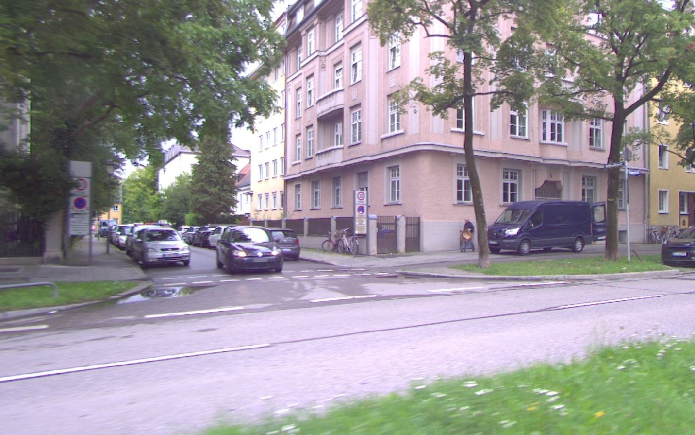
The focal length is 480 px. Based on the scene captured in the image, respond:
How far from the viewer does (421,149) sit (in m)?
23.5

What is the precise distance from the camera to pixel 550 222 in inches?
862

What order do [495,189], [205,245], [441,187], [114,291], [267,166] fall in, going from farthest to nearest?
[267,166], [205,245], [495,189], [441,187], [114,291]

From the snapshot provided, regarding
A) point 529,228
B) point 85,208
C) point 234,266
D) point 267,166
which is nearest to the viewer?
point 234,266

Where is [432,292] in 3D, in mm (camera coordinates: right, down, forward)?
(1874, 1585, 10481)

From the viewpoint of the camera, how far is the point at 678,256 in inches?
711

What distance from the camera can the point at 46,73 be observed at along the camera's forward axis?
10.4 metres

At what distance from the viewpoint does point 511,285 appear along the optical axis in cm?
1145

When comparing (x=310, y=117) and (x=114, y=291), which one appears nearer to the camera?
(x=114, y=291)

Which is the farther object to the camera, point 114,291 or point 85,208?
point 85,208

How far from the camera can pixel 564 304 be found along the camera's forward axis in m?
8.61

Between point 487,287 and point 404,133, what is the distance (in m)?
14.5

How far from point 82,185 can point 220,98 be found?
18.8 ft

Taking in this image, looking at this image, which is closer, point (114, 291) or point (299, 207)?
point (114, 291)

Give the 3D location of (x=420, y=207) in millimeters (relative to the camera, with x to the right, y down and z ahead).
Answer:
(3609, -495, 23515)

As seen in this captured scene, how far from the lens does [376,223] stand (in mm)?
22010

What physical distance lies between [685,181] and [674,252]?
21.5 meters

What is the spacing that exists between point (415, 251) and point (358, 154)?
26.8ft

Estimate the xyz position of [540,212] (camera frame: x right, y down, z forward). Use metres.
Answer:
(8.96, -0.22, 21.68)

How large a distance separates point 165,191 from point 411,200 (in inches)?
2101

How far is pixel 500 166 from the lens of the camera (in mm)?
25927

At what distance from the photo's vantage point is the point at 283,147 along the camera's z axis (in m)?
40.2

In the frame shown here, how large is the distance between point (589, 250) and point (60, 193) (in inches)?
868
